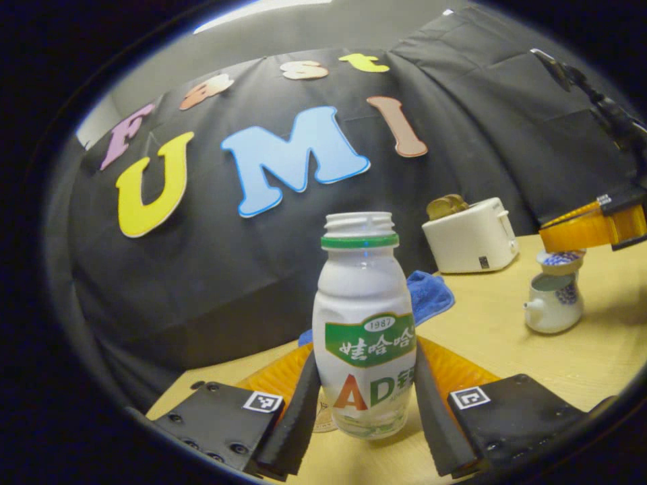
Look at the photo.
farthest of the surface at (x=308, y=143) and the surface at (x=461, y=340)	The surface at (x=308, y=143)
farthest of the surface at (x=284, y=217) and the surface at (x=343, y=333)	The surface at (x=284, y=217)
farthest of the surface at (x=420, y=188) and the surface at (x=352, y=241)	The surface at (x=420, y=188)
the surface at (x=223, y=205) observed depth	51.5 cm
